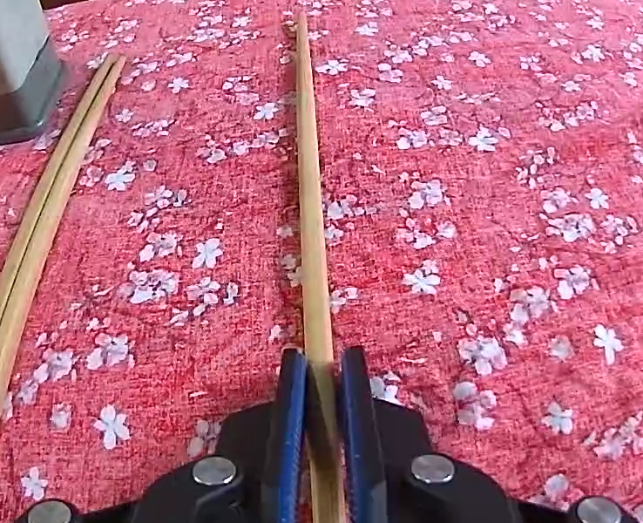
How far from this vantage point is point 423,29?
0.238 metres

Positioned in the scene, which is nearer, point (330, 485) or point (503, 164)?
point (330, 485)

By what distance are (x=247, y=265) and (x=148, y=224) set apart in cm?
3.8

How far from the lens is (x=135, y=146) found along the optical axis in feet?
0.625

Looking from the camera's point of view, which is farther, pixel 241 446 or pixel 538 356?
pixel 538 356

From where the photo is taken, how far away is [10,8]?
171 millimetres

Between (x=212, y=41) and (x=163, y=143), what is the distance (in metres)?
0.076

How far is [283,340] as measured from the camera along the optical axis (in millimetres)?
140

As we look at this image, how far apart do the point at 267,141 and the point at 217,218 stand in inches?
1.56

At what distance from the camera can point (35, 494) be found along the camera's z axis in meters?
0.112

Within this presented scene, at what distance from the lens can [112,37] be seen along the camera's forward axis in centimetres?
24.6

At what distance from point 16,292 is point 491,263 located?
0.465 feet

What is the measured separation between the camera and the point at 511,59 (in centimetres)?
22.2

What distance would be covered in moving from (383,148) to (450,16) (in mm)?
116

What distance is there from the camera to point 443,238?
0.160m

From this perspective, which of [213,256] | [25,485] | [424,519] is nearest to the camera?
[424,519]

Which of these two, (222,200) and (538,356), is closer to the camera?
(538,356)

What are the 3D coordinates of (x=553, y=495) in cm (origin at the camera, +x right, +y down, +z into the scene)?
(5.3, 5.5, 10.8)

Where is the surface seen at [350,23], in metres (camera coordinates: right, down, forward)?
(0.014, -0.115, 0.243)

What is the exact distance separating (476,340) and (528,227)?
4.7cm

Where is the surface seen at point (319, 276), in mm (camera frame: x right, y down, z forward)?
(-1, 4, 147)

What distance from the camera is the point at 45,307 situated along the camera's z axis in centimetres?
14.8

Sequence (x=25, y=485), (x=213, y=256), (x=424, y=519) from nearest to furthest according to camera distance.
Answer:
(x=424, y=519)
(x=25, y=485)
(x=213, y=256)
